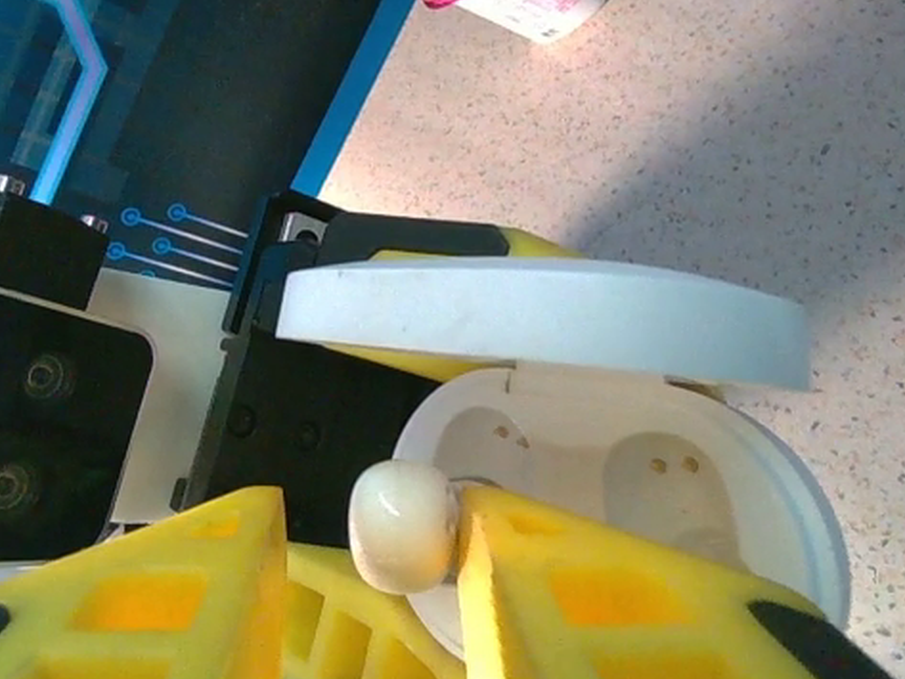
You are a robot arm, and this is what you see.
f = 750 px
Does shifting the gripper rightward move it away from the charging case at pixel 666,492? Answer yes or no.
no
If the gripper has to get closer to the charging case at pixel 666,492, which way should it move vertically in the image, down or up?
up
